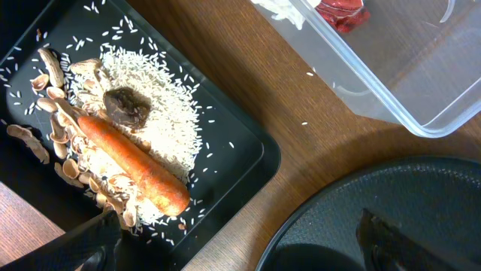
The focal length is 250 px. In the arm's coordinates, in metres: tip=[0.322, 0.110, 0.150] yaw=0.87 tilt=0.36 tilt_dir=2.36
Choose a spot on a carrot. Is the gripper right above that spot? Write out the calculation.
Carrot: at (164, 190)
Spot straight below the gripper: (236, 154)
Error right in the picture ~ -0.065 m
Error up in the picture ~ -0.029 m
Picture right, in the arm's axes = (cos(yaw), sin(yaw)) = (cos(0.87), sin(0.87)) = (0.645, 0.764)
Picture up, in the arm's axes = (-sin(yaw), cos(yaw)) = (-0.764, 0.645)
Move = error right * picture right + error up * picture up = -0.065 * (0.645, 0.764) + (-0.029) * (-0.764, 0.645) = (-0.020, -0.068) m
New position = tip + move = (0.322, 0.110) + (-0.020, -0.068) = (0.302, 0.042) m
Distance to move = sqrt((-0.020)**2 + (-0.068)**2) = 0.071 m
Lined up (within 0.02 m)? 0.071 >= 0.02, so no
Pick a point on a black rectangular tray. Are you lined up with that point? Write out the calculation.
Black rectangular tray: at (243, 165)
Spot straight below the gripper: (236, 154)
Error right in the picture ~ 0.007 m
Error up in the picture ~ -0.012 m
Picture right, in the arm's axes = (cos(yaw), sin(yaw)) = (cos(0.87), sin(0.87)) = (0.645, 0.764)
Picture up, in the arm's axes = (-sin(yaw), cos(yaw)) = (-0.764, 0.645)
Move = error right * picture right + error up * picture up = 0.007 * (0.645, 0.764) + (-0.012) * (-0.764, 0.645) = (0.014, -0.002) m
New position = tip + move = (0.322, 0.110) + (0.014, -0.002) = (0.336, 0.108) m
Distance to move = sqrt(0.014**2 + (-0.002)**2) = 0.014 m
Lined up (within 0.02 m)? 0.014 < 0.02, so yes
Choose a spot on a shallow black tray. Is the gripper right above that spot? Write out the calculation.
Shallow black tray: at (419, 191)
Spot straight below the gripper: (236, 154)
Error right in the picture ~ 0.200 m
Error up in the picture ~ -0.039 m
Picture right, in the arm's axes = (cos(yaw), sin(yaw)) = (cos(0.87), sin(0.87)) = (0.645, 0.764)
Picture up, in the arm's axes = (-sin(yaw), cos(yaw)) = (-0.764, 0.645)
Move = error right * picture right + error up * picture up = 0.200 * (0.645, 0.764) + (-0.039) * (-0.764, 0.645) = (0.159, 0.128) m
New position = tip + move = (0.322, 0.110) + (0.159, 0.128) = (0.481, 0.238) m
Distance to move = sqrt(0.159**2 + 0.128**2) = 0.204 m
Lined up (within 0.02 m)? 0.204 >= 0.02, so no
